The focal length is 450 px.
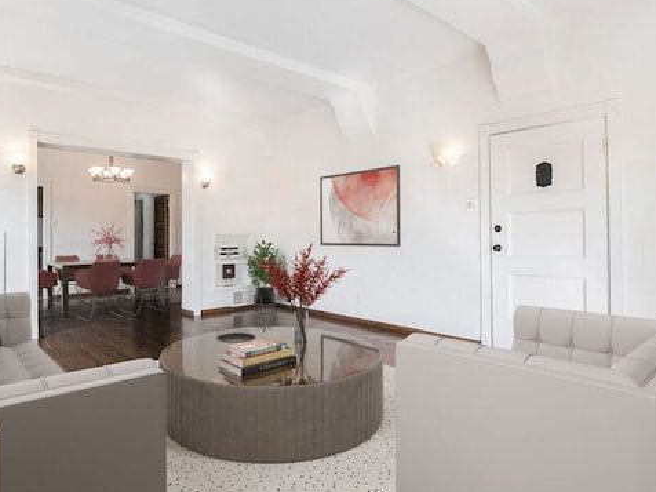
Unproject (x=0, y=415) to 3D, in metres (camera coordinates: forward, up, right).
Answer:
(1.03, -0.38, -0.74)

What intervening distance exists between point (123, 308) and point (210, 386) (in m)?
5.17

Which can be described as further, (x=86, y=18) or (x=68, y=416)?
(x=86, y=18)

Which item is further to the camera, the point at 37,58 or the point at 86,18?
the point at 37,58

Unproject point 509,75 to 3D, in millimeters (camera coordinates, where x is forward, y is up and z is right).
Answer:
(3950, 1526, 1616)

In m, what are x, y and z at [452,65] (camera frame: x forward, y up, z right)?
(4.59, 1.88, 1.29)

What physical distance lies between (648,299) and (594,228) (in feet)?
2.15

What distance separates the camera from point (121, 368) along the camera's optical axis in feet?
4.25

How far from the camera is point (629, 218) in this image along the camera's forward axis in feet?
11.5

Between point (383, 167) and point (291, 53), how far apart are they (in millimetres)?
1737

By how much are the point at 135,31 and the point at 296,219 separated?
351 centimetres

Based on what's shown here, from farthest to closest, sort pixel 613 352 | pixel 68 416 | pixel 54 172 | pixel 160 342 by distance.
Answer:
pixel 54 172 > pixel 160 342 > pixel 613 352 > pixel 68 416

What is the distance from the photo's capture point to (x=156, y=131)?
5856mm

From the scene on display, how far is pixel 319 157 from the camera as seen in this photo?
20.2 feet

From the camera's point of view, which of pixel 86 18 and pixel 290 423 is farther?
pixel 86 18

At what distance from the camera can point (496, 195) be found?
4.26 meters

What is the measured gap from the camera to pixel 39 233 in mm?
7845

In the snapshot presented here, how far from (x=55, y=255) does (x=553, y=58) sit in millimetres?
8110

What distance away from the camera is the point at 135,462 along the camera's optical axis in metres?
1.24

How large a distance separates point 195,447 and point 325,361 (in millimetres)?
819

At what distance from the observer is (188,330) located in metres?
5.32

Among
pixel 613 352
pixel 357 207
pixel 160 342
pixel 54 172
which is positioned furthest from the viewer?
pixel 54 172

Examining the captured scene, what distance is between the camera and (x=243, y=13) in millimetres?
3458
